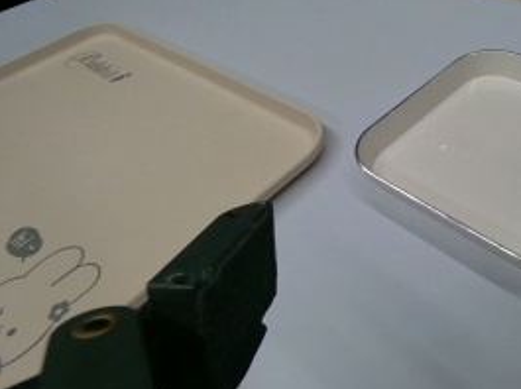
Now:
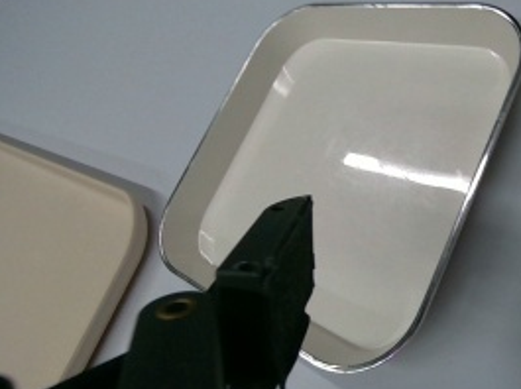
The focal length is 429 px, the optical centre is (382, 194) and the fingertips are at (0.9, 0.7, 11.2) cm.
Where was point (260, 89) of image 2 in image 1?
[445, 91]
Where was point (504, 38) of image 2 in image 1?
out of view
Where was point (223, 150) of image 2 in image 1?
[407, 117]
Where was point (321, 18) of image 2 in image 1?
[514, 63]
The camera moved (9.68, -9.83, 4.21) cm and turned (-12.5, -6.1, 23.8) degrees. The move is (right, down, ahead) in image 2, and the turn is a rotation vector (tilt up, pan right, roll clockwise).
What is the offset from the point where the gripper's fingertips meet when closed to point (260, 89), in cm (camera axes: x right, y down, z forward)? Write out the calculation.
In image 1: (445, 91)
Lens distortion: small
Without the rotation = (445, 91) rotated by (12.5, 6.1, -23.8) degrees = (426, -44)
Parallax in x = 426 - 260 = 166 px
Pixels from centre = 426 - 382 = 44 px
Depth = (focal length * move right - pixels from centre * move ahead) / parallax = (429 * 9.68 - 44 * 4.21) / 166 = (4152.72 - 185.24) / 166 = 3967.48 / 166 = 23.9 cm
Right of the camera = (x - centre x) * depth / focal length = (260 - 382) * 23.9 / 429 = -6.8 cm
Down from the camera = (y - centre y) * depth / focal length = (89 - 194) * 23.9 / 429 = -5.8 cm
From the fingertips = (right, down, depth) - fingertips = (-6.8, -5.8, 23.9) - (0.9, 0.7, 11.2) = (-7.7, -6.5, 12.7) cm
Between the fingers? no
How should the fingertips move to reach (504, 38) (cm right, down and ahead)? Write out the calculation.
In image 1: out of view, so can't triangulate
Depth by eye: about 17.2 cm
Right of the camera = (x - centre x) * depth / focal length = (504 - 382) * 17.2 / 429 = 4.9 cm
Down from the camera = (y - centre y) * depth / focal length = (38 - 194) * 17.2 / 429 = -6.3 cm
From the fingertips = (right, down, depth) - fingertips = (4.9, -6.3, 17.2) - (0.9, 0.7, 11.2) = (4.0, -7.0, 6.0) cm
Between the fingers? no
